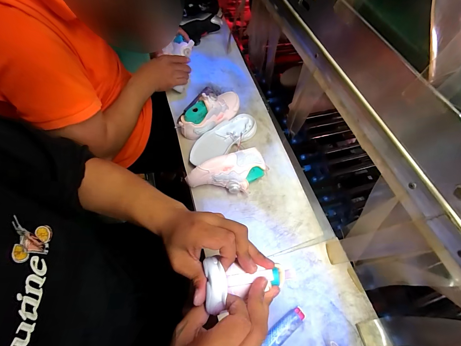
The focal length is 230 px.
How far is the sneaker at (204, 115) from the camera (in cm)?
60.9
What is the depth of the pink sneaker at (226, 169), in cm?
52.1
